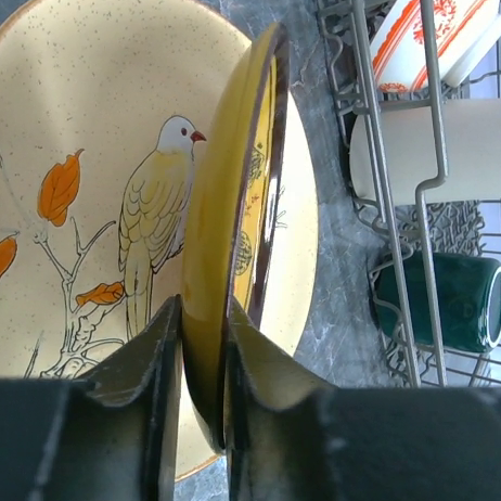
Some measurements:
Prompt: i need to know: does the cream plate at pixel (x=97, y=82) go farther from the camera or closer to the camera when it's moved to the green mug at pixel (x=471, y=283)?
Response: farther

Prompt: State whether the green mug at pixel (x=471, y=283) lies to the right or left of the yellow plate at pixel (x=232, y=216) as seen in the image.
Response: right

Prompt: Does moving the dish rack at pixel (x=357, y=9) to where the green mug at pixel (x=471, y=283) is mean moving it farther from the camera or closer to the camera?
Response: farther

Prompt: With the camera as the reference point, is the yellow plate at pixel (x=232, y=216) closer or farther than the green mug at pixel (x=471, y=283)?
Response: closer

Prompt: For the cream plate at pixel (x=97, y=82), the stationary target, which direction must the green mug at pixel (x=471, y=283) be moved horizontally in the image?
Response: left

Prompt: Which direction, right or left, gets the yellow plate at pixel (x=232, y=216) over to the dish rack at pixel (x=357, y=9)?
Response: right

